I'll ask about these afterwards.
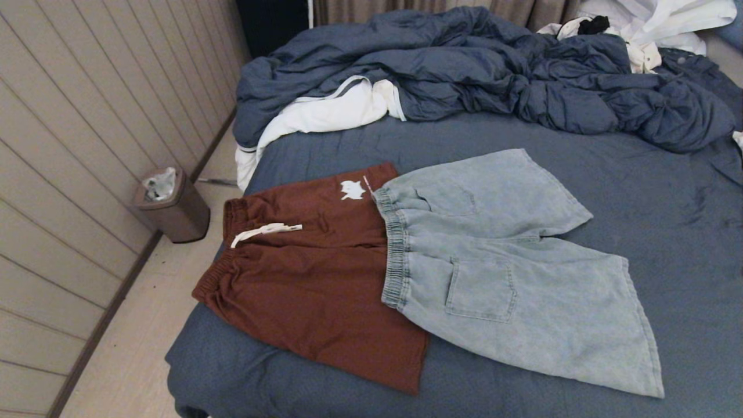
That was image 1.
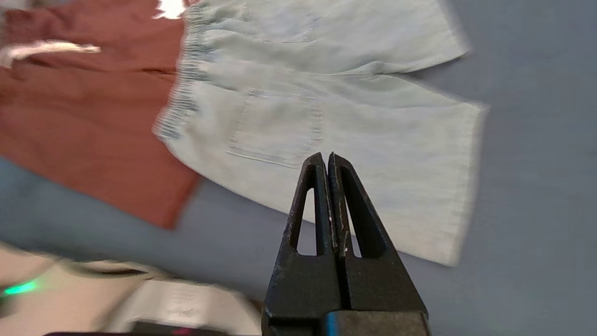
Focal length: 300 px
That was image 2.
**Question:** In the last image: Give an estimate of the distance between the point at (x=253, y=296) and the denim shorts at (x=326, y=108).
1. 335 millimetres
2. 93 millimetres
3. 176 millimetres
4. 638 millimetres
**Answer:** 1

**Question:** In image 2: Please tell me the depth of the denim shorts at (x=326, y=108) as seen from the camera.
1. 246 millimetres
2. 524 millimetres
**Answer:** 2

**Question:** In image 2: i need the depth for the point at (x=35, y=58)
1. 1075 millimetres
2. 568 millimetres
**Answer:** 2

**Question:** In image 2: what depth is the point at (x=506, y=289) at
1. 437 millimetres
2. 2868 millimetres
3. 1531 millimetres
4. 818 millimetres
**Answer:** 1

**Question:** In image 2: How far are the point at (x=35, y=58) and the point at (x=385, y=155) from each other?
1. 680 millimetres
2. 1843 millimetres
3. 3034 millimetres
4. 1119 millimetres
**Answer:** 1

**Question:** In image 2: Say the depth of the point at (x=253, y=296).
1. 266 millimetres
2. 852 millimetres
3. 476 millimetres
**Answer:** 3

